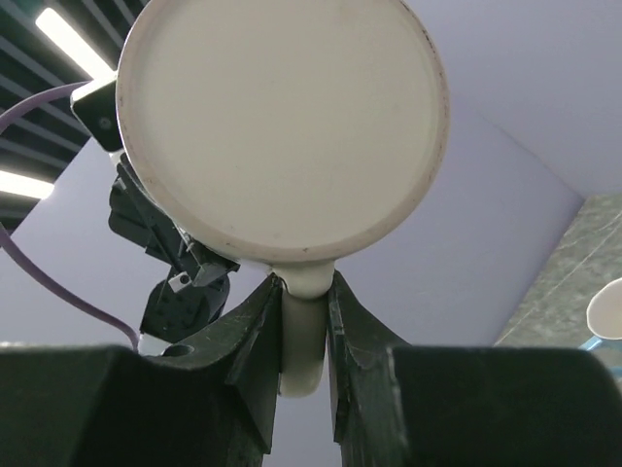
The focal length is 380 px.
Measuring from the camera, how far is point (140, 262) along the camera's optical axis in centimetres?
71.4

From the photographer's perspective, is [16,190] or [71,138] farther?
[71,138]

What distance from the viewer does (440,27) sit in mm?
651

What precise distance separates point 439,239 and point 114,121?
2.104 feet

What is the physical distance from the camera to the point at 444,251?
76.7 cm

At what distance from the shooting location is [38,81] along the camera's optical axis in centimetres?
219.8

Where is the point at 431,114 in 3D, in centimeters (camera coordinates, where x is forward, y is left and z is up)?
(11.2, -3.3, 3.4)

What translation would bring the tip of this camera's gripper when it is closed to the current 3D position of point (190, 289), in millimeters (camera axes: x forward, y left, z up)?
(182, 105, -32)

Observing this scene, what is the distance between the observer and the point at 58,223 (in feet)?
2.321

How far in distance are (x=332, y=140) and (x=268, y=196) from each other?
25mm

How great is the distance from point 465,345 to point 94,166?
798 millimetres

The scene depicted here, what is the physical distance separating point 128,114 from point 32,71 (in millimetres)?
2701

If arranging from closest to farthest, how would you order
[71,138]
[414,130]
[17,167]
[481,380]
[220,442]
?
1. [481,380]
2. [220,442]
3. [414,130]
4. [17,167]
5. [71,138]

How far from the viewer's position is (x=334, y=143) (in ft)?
0.363

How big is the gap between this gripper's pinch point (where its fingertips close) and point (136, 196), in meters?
0.165

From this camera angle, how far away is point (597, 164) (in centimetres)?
69.5

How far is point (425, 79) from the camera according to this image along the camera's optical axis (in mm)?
113

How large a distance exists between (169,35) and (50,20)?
261.9 cm

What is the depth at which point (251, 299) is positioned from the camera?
11.1 centimetres

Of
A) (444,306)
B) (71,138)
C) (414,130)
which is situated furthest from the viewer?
(71,138)

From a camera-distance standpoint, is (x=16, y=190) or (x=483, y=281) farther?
(x=16, y=190)

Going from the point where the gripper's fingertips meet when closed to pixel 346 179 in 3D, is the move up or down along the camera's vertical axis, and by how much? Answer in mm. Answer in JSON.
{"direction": "up", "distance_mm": 33}

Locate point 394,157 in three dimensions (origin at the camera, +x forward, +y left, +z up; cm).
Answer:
(11.1, -2.2, 2.2)

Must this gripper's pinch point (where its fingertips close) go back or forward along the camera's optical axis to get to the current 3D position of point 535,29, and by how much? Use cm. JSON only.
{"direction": "forward", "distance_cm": 39.3}

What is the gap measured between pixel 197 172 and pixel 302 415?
2.351ft

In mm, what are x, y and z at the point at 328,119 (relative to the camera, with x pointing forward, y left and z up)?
(111, -3, 33)
